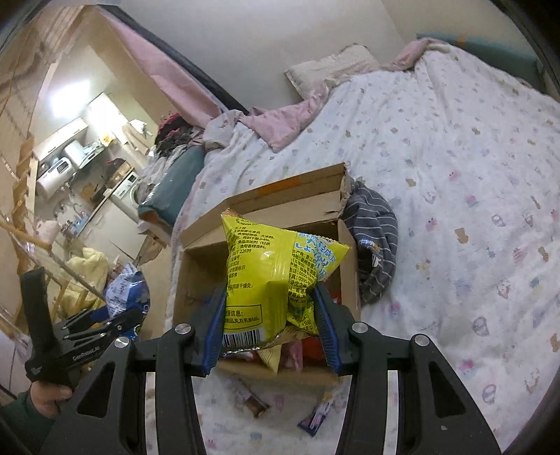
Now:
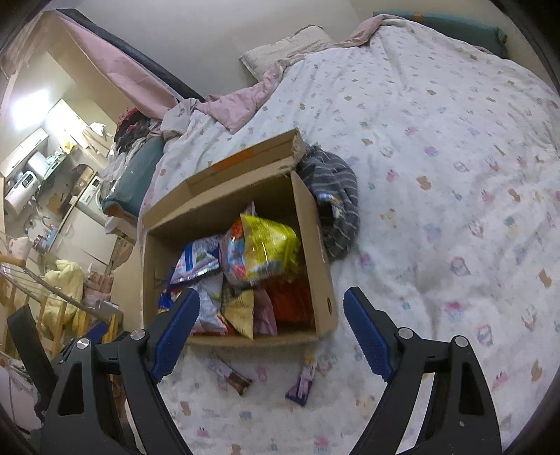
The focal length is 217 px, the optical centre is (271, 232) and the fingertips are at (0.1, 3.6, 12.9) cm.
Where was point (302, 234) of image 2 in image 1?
[342, 280]
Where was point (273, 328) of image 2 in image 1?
[299, 363]
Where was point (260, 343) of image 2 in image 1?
[283, 376]
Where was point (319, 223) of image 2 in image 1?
[357, 267]
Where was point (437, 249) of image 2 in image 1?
[463, 306]
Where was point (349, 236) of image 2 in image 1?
[384, 285]
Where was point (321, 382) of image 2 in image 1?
[334, 418]
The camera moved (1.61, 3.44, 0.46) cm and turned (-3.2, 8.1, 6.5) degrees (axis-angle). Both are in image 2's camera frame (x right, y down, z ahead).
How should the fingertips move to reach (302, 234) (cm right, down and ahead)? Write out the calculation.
In image 1: (342, 280)
Lens distortion: too large to triangulate
Depth ≈ 20.6 cm
Right of the camera = (x - centre x) × depth / focal length = (302 - 271) × 20.6 / 217 = 2.9 cm
Down from the camera = (y - centre y) × depth / focal length = (234 - 232) × 20.6 / 217 = 0.2 cm
Offset = (right, down, depth) - fingertips = (2.9, 0.2, 20.6) - (0.1, 3.6, 12.9) = (2.8, -3.4, 7.7) cm
Between the fingers? no
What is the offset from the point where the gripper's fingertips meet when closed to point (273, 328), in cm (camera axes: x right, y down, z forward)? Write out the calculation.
In image 1: (299, 363)
Lens distortion: too large to triangulate
Depth ≈ 24.0 cm
Right of the camera ≈ 0.3 cm
Down from the camera ≈ 11.4 cm
Offset = (right, down, depth) - fingertips = (0.3, 11.4, 24.0) - (0.1, 3.6, 12.9) = (0.2, 7.8, 11.1) cm
Between the fingers? no
